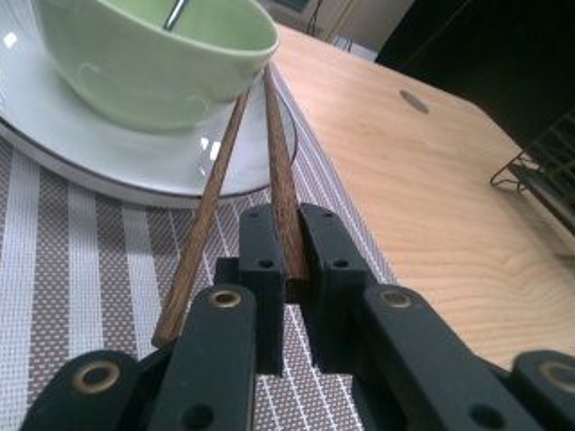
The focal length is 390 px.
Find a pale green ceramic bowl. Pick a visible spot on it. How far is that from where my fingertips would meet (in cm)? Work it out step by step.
Where the fingertips would meet: pixel (280, 241), depth ~ 11.4 cm
Pale green ceramic bowl: pixel (155, 76), depth ~ 16.2 cm
Ahead = object depth - fingertip depth = 16.2 - 11.4 = 4.8 cm
Right of the fingertips ~ -4.8 cm
Down from the fingertips ~ -6.5 cm
Distance = sqrt(ahead**2 + right**2 + down**2) = sqrt(4.8**2 + (-4.8)**2 + (-6.5)**2) = 9.4 cm
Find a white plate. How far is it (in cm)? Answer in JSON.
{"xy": [146, 167], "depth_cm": 19.3}
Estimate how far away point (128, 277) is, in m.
0.158
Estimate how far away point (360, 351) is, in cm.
7.6
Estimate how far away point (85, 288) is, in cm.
14.6
